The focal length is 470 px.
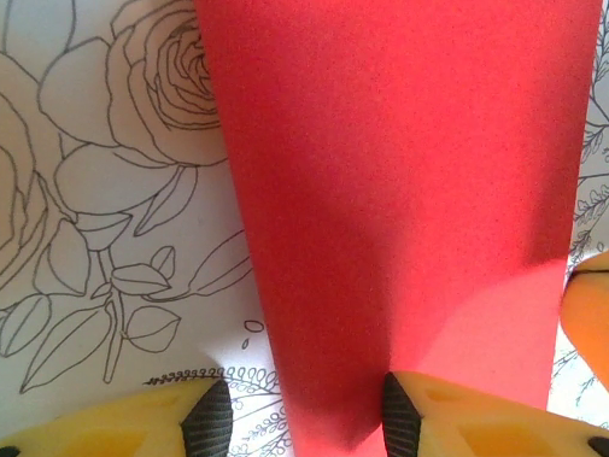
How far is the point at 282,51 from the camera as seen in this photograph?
0.068m

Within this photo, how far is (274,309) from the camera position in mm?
86

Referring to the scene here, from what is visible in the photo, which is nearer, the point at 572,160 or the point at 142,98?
the point at 142,98

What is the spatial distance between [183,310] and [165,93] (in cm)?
3.7

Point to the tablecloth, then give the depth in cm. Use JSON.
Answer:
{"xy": [47, 171], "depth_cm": 6.3}

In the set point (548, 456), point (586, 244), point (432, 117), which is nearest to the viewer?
point (548, 456)

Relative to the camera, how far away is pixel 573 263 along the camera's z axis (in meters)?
0.137

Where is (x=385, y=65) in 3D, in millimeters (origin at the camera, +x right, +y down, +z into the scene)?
(14, -27, 79)

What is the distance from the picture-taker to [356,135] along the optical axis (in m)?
0.080

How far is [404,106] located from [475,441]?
0.183 ft

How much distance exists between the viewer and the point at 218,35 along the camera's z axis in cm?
6.5

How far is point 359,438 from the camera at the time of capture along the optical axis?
0.108 m

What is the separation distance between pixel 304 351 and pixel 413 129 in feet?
0.152

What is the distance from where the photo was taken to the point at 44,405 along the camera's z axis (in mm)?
75

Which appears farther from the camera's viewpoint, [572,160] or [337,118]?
[572,160]

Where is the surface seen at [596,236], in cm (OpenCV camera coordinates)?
(8.5, 0.2, 13.8)

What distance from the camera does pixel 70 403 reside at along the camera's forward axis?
3.05 inches

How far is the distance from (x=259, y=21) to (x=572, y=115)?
8.3 cm
